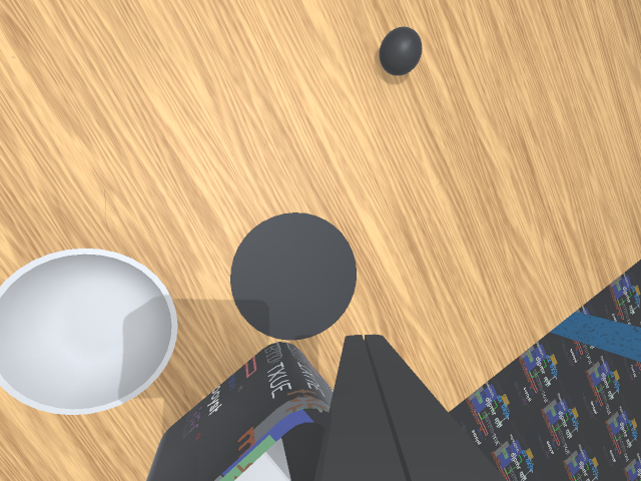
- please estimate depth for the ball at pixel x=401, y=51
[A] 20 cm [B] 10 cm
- A
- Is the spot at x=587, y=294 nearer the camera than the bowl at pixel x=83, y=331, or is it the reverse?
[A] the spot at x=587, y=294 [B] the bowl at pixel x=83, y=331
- B
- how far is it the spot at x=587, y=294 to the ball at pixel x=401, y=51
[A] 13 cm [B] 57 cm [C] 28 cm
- C
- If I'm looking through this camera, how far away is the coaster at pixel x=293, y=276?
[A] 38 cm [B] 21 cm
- B
